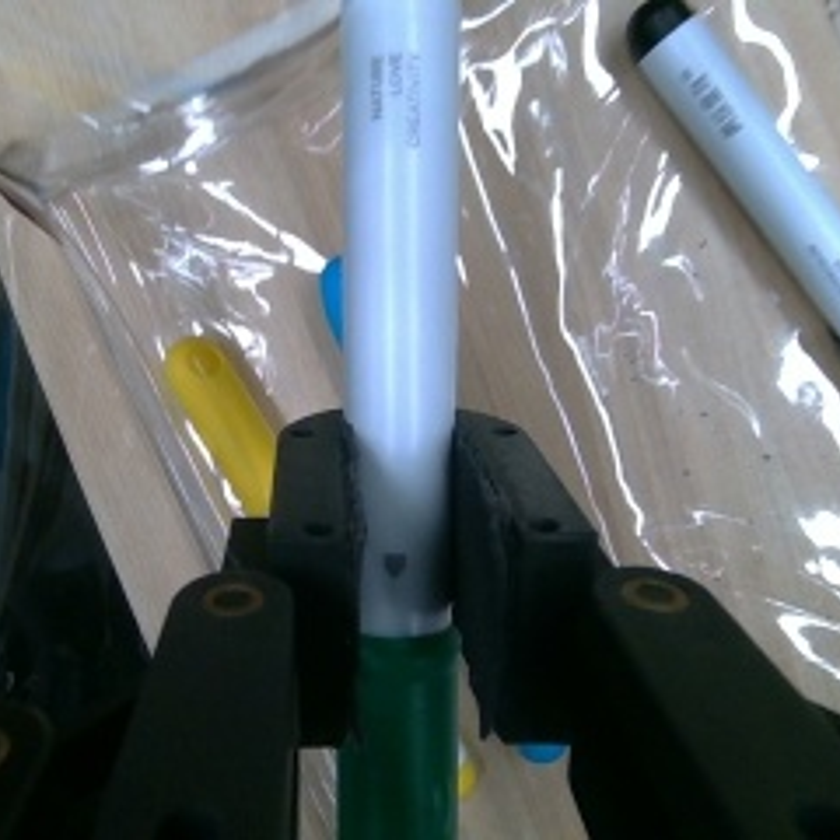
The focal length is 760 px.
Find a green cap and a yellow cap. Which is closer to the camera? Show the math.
Green cap: at (397, 733), depth ≈ 9.4 cm
Yellow cap: at (222, 411), depth ≈ 18.8 cm
Comparison: 9.4 < 18.8
Closer to the camera: green cap
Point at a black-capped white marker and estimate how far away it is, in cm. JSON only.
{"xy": [799, 225], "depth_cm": 17.0}
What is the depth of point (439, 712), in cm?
9.6
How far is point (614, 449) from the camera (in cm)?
19.1
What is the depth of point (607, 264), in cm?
18.6
